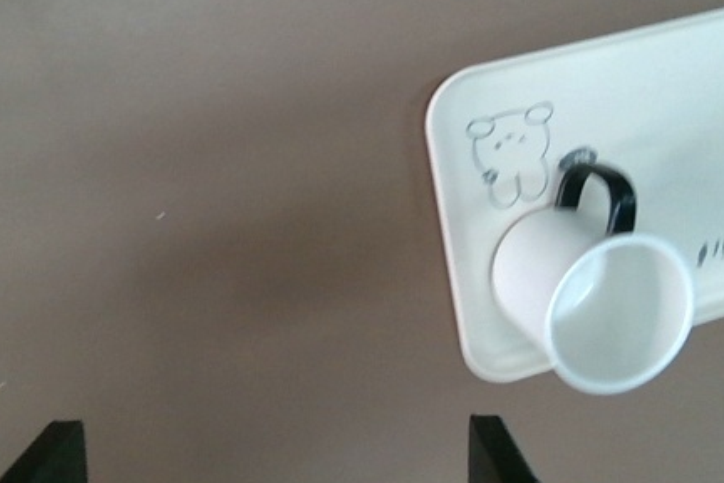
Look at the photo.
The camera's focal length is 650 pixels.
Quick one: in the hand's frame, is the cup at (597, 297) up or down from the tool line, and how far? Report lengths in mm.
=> 41 millimeters down
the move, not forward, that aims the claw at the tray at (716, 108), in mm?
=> 282 millimeters right, 91 millimeters up
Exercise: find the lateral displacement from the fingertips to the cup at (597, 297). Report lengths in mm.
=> 203 millimeters right
